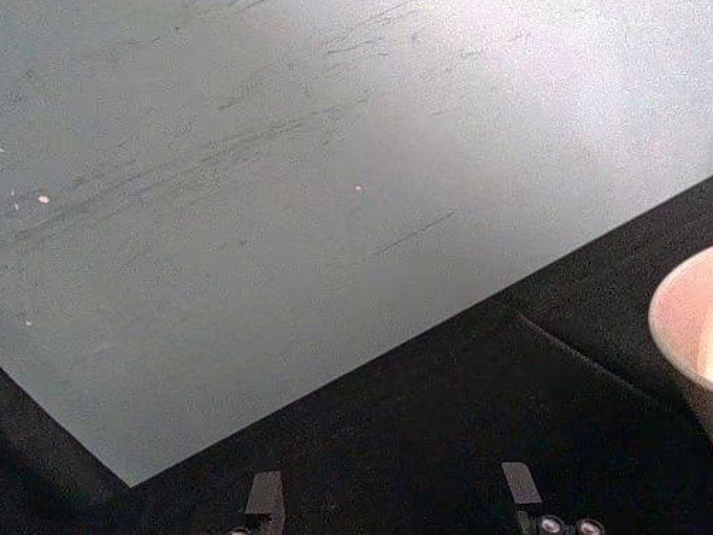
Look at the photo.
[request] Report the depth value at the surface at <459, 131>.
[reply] Approx. 72 cm.
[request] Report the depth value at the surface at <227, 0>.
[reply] Approx. 60 cm.
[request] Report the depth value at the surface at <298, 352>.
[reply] Approx. 74 cm.
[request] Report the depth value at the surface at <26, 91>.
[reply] Approx. 57 cm.
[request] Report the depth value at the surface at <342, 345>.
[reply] Approx. 76 cm.
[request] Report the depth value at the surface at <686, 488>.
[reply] Approx. 25 cm.
